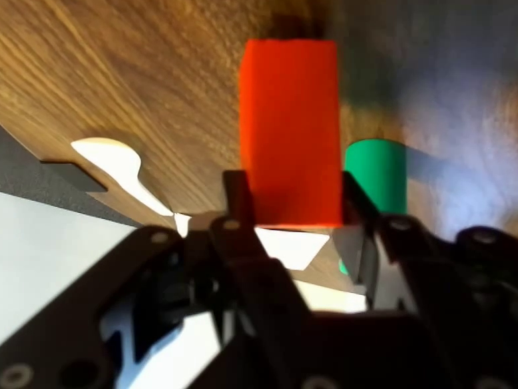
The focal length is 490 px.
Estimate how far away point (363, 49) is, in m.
0.179
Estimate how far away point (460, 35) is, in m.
0.165
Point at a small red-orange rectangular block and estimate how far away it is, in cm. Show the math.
Location: (287, 73)
Opposite edges: (286, 40), (293, 227)
Span in the image = sqrt((293 - 286)**2 + (227 - 40)**2) = 187 px
Physical span ~ 6.1 cm
Depth = focal length * physical span / span in the image = 490 * 6.1 / 187 = 16.0 cm
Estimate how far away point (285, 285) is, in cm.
9.5
